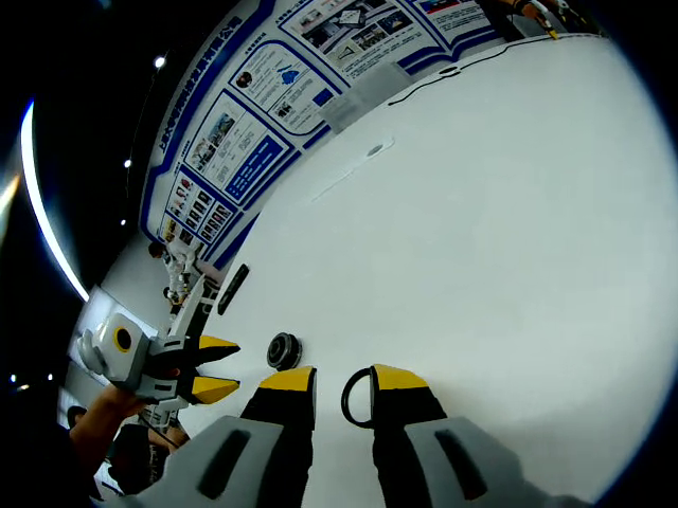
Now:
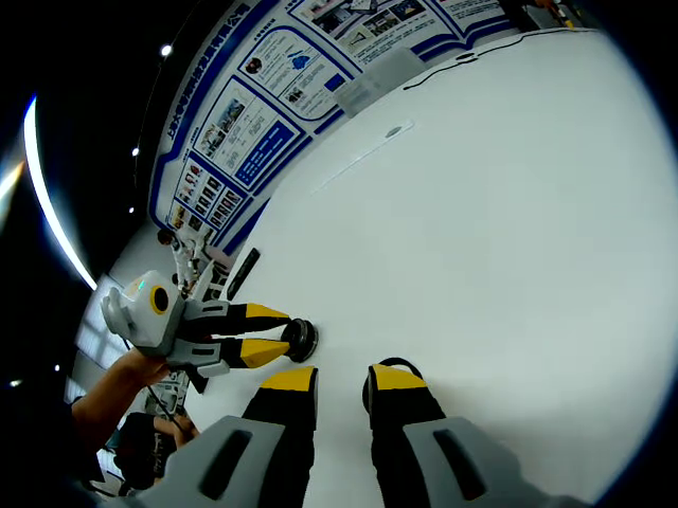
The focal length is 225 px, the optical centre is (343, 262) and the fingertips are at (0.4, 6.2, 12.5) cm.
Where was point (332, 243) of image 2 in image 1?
[316, 260]
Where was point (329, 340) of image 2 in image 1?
[313, 352]
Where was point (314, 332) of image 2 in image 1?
[299, 345]
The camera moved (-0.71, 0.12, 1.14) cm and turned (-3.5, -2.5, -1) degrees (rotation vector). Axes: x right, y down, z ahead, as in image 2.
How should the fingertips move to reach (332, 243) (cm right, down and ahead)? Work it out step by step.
In image 1: (316, 260)
Lens distortion: small
With the camera's turn undone = (316, 260) rotated by (3.5, 2.5, 1) degrees = (326, 246)
Shift in x = 326 - 332 = -6 px, too small to triangulate
Depth ~ 30.0 cm
Right of the camera = (x - centre x) * depth / focal length = (332 - 343) * 30.0 / 225 = -1.5 cm
Down from the camera = (y - centre y) * depth / focal length = (243 - 262) * 30.0 / 225 = -2.5 cm
From the fingertips = (right, down, depth) - fingertips = (-1.5, -2.5, 30.0) - (0.4, 6.2, 12.5) = (-1.9, -8.7, 17.5) cm
If I closed now, would that point be between the fingertips? no
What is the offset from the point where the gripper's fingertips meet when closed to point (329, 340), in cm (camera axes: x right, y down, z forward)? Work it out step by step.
In image 1: (313, 352)
Lens distortion: small
With the camera's turn undone = (313, 352) rotated by (3.5, 2.5, 1) degrees = (322, 336)
Shift in x = 322 - 329 = -7 px, too small to triangulate
Depth ~ 19.7 cm
Right of the camera ~ -1.2 cm
Down from the camera ~ 7.2 cm
From the fingertips = (right, down, depth) - fingertips = (-1.2, 7.2, 19.7) - (0.4, 6.2, 12.5) = (-1.6, 1.0, 7.2) cm
If I closed now, would that point be between the fingertips? no
